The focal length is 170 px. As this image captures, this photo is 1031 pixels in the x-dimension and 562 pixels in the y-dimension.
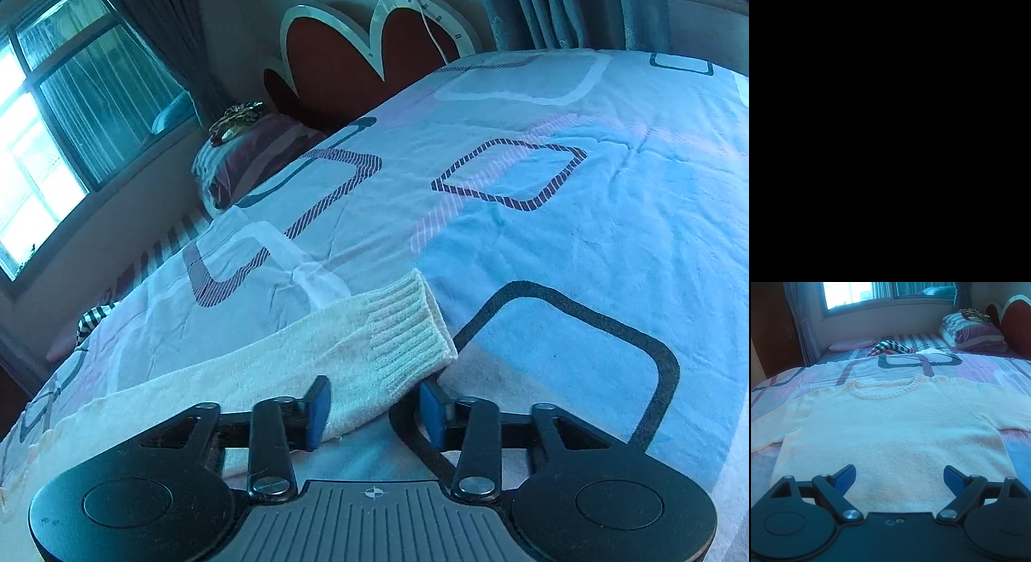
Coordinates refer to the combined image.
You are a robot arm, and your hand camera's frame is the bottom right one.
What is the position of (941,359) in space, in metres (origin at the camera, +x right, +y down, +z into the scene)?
(0.156, -0.198, 0.472)

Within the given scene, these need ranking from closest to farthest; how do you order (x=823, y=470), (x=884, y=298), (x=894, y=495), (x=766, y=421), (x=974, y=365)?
(x=894, y=495) → (x=823, y=470) → (x=766, y=421) → (x=974, y=365) → (x=884, y=298)

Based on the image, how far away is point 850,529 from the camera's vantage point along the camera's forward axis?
0.166ft

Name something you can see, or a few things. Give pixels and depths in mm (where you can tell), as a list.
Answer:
- sweater (891, 432): 261 mm
- window (882, 289)
- red scalloped headboard (1021, 326): 946 mm

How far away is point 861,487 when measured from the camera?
194mm

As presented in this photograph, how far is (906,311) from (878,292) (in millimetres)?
476

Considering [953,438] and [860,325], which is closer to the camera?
[953,438]

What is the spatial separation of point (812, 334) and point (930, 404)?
6.618 feet

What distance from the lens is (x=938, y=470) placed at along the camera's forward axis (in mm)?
201

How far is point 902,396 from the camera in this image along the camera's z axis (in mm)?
334

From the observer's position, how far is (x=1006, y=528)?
41mm

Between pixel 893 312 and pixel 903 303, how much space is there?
0.567 feet

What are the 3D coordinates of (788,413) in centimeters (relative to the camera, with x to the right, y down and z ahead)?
(-24.3, -2.1, 33.8)

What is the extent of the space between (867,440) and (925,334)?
182.8 centimetres

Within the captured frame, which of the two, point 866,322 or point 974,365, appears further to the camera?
point 866,322

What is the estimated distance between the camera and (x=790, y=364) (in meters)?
1.924

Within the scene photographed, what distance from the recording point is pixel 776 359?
185.0 cm

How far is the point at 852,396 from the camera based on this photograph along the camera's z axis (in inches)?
14.01
